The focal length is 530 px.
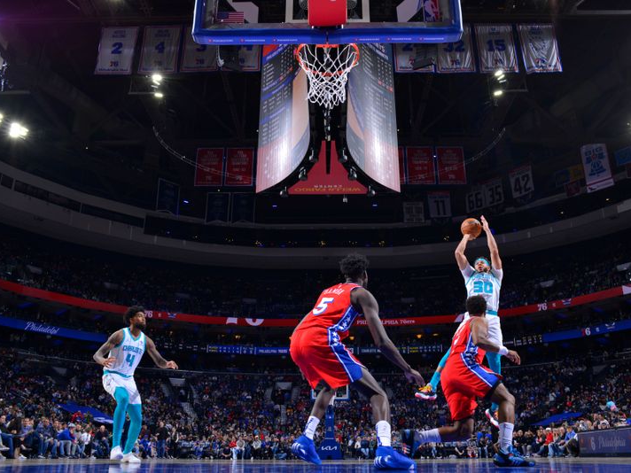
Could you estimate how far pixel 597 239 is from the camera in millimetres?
34162

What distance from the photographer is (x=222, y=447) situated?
76.2ft

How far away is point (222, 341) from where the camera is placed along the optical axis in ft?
125

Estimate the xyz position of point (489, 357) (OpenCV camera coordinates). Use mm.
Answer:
(2614, 1816, 7931)

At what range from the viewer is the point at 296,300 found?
3814cm

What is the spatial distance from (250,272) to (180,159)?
1242 cm

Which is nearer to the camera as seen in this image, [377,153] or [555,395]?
[377,153]

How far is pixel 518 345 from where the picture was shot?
113ft

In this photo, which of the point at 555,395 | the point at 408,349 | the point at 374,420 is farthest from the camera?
the point at 408,349

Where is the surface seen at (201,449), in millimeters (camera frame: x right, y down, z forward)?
(-4899, 9173, 22887)

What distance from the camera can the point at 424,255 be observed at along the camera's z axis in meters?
37.4

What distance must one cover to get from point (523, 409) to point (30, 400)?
24495mm

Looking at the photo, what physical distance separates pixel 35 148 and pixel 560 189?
104 feet

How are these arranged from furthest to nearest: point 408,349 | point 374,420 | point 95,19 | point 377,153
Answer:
point 408,349 → point 95,19 → point 377,153 → point 374,420

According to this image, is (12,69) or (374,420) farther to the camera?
(12,69)

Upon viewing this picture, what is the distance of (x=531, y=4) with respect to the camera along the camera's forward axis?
17.4 metres

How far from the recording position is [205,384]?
3340 cm

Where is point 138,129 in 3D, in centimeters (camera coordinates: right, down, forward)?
(-972, -587, 2927)

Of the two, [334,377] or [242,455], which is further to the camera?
[242,455]

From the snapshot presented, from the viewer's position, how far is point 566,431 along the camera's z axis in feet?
62.0

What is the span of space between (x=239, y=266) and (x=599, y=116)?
25347mm

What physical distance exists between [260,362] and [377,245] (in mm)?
12098

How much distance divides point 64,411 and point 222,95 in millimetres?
17013
